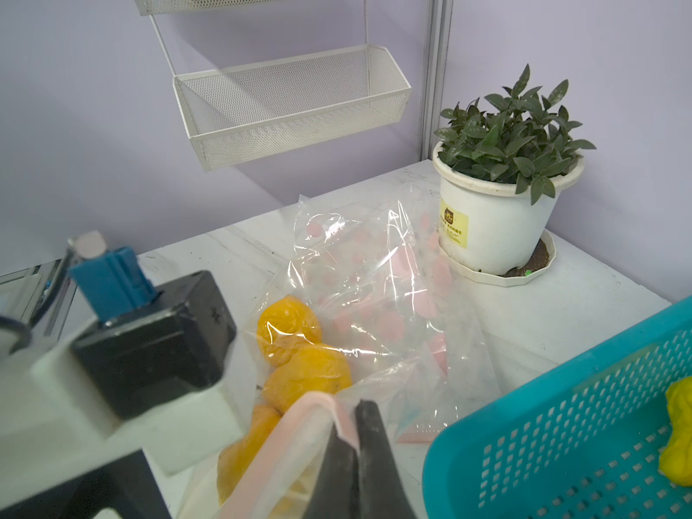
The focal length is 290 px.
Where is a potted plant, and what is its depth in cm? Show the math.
Pixel: (505, 157)
Edge pixels: (441, 128), (557, 198)
Span in the image = √((557 − 441)² + (198 − 128)²) = 135 px
Physical span ≈ 13.3 cm
Depth = focal length × physical span / span in the image = 290 × 13.3 / 135 = 28.6 cm
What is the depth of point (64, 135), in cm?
43.4
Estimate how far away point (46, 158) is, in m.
0.44
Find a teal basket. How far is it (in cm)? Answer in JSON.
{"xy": [557, 453], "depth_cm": 23.5}
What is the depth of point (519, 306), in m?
0.37
